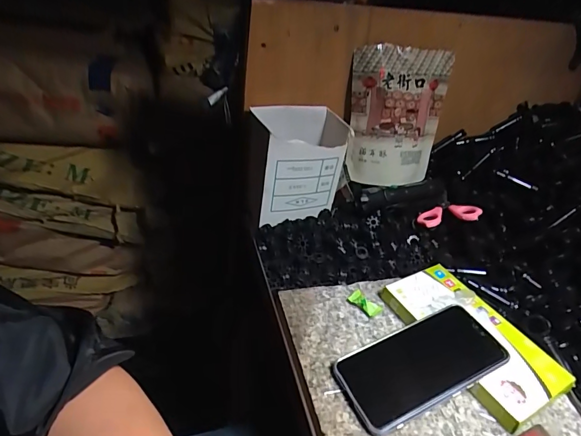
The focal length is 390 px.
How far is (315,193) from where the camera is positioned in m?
0.57

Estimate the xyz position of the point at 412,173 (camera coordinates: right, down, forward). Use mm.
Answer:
(189, -69, 610)

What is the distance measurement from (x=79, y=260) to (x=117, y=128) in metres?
0.51

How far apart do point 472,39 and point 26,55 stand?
2.826 ft

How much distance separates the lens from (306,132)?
62.9 cm

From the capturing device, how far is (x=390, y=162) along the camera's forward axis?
0.58 m

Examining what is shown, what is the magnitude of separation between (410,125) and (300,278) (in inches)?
11.06

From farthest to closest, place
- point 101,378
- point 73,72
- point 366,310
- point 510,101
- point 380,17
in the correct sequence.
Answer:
point 73,72
point 510,101
point 380,17
point 366,310
point 101,378

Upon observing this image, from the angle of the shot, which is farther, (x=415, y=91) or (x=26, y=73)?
(x=26, y=73)

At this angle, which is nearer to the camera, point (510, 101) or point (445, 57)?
point (445, 57)

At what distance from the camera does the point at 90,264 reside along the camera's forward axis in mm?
1219

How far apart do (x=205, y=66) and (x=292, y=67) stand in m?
0.48

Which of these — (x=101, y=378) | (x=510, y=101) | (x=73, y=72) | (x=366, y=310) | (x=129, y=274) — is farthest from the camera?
(x=129, y=274)

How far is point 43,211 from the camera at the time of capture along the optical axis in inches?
41.38

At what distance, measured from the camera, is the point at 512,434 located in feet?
1.14

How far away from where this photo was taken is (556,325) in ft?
1.37

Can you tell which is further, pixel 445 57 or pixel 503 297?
pixel 445 57

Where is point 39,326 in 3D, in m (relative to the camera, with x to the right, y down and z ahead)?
(-0.161, 0.070, 0.252)

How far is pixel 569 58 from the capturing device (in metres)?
0.69

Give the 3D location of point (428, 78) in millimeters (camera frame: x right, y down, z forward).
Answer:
(198, -199, 562)

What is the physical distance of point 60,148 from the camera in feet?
3.15

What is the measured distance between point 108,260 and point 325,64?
953 mm

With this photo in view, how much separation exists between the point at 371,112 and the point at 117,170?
701 millimetres
